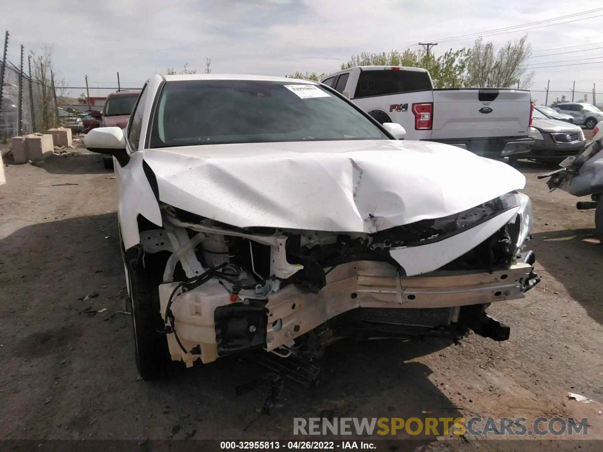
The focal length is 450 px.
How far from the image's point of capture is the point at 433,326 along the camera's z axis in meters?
2.62

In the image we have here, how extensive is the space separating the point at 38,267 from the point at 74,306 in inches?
45.9

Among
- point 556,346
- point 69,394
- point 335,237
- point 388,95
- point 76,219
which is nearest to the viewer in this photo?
point 335,237

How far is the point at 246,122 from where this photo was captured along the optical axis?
3291mm

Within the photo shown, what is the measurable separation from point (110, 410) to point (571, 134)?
10826 mm

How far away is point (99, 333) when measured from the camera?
3.35 meters

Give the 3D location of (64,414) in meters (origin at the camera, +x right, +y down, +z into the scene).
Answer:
(-1.29, 1.03, 2.46)

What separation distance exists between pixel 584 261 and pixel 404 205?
3657mm

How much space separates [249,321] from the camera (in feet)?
6.56

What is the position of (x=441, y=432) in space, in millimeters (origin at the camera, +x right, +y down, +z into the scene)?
(732, 1083, 2373)

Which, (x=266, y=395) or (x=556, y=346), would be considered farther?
(x=556, y=346)

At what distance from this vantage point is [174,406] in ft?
8.32

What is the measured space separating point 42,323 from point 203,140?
6.35ft

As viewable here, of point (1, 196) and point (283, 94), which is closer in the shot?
point (283, 94)

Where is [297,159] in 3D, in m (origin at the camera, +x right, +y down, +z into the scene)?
(-0.02, -0.35, 2.40)

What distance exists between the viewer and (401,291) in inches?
89.3

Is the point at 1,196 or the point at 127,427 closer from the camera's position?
the point at 127,427

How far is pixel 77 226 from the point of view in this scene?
238 inches

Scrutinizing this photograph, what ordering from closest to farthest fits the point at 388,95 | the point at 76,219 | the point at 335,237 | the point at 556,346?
the point at 335,237, the point at 556,346, the point at 76,219, the point at 388,95

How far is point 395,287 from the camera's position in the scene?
2.26 m

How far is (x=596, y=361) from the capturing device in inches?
119

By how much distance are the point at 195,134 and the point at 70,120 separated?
82.5 feet

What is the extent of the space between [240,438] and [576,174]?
5.19 m
